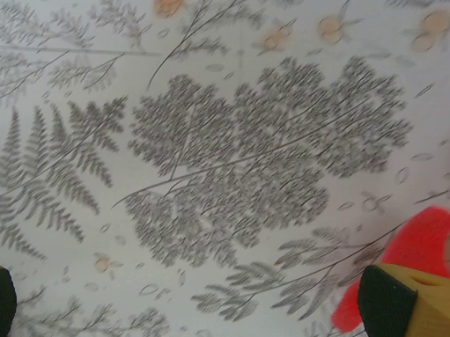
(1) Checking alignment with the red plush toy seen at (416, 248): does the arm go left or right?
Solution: For the red plush toy seen at (416, 248), it's right.
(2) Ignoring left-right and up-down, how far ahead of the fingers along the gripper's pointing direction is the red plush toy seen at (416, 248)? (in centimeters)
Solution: About 2.7cm, forward only.
